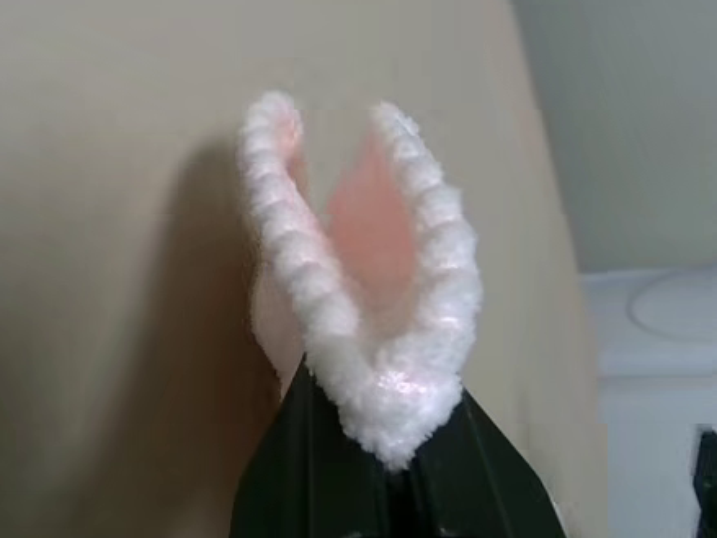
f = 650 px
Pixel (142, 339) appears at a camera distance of 120 mm.
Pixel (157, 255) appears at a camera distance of 128 mm.
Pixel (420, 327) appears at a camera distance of 73 mm.
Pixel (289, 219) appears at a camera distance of 96 mm.
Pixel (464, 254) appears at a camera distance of 84 mm.
